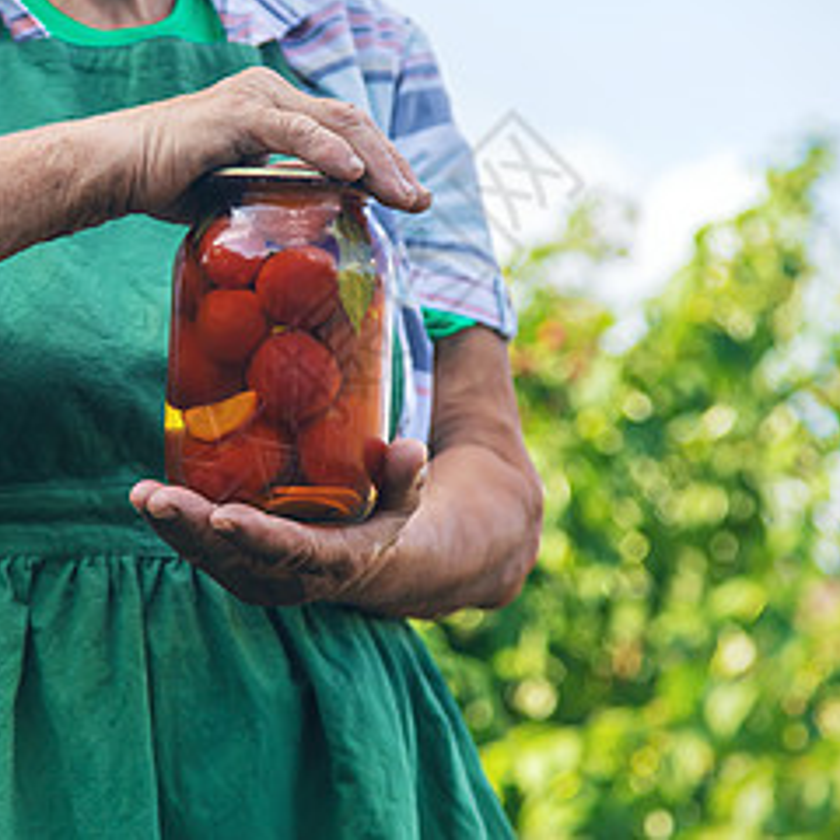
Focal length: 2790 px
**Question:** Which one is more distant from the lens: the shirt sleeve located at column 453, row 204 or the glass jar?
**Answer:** shirt sleeve

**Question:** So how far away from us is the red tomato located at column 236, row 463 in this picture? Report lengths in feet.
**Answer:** 4.2

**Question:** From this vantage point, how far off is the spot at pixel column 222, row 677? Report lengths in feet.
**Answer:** 4.6

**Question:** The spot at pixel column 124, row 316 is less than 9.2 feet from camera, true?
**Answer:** yep

